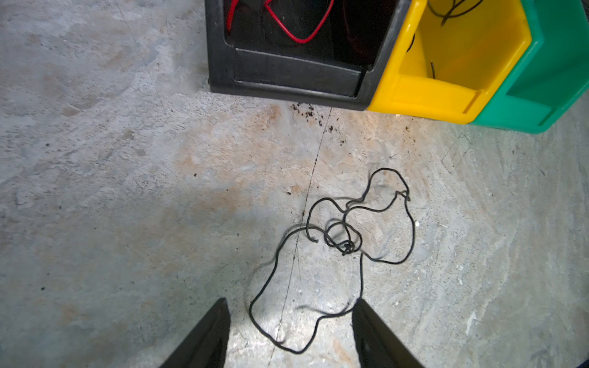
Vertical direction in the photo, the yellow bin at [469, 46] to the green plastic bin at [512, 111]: down.
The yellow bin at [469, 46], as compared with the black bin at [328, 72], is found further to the right in the image.
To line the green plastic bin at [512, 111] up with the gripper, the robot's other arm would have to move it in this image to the left.
